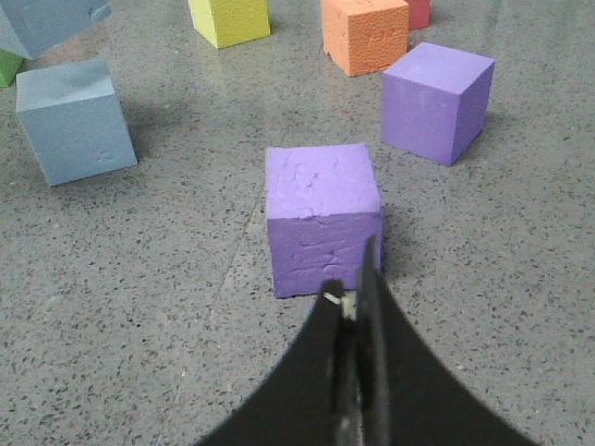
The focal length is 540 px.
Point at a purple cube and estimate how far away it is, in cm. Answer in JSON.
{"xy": [436, 91], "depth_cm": 35.8}
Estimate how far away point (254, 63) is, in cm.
52.0
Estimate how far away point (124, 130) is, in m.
0.376
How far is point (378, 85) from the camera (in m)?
0.484
